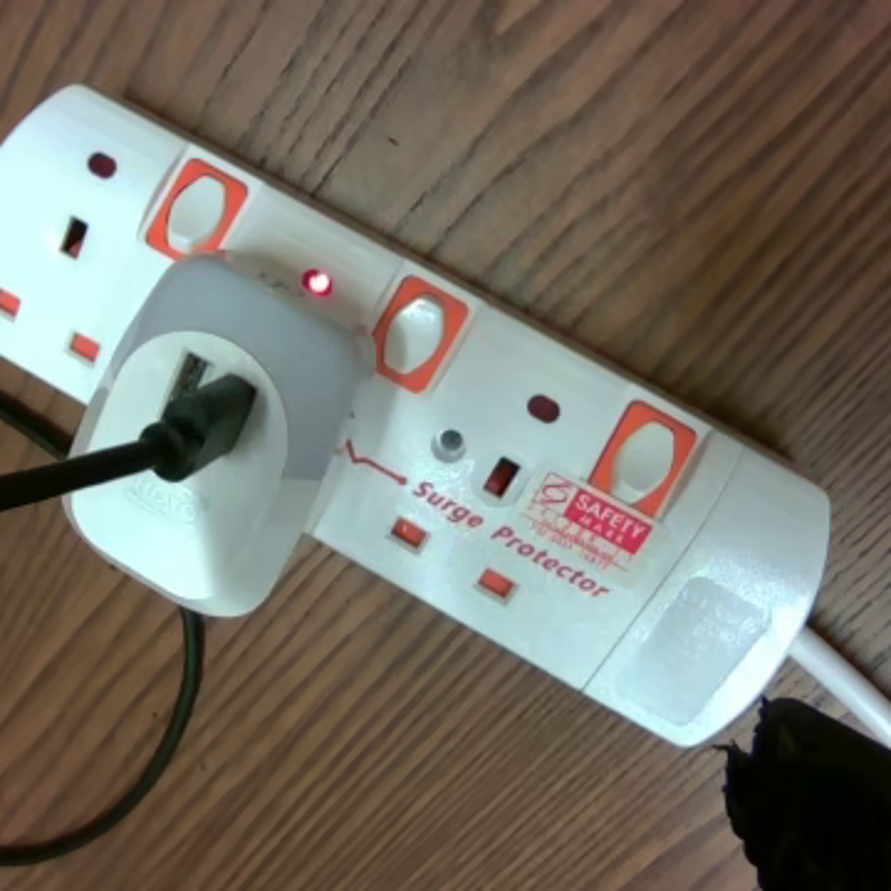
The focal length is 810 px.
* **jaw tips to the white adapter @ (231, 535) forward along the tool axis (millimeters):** 59
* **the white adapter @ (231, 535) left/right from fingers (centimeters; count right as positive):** -2.6
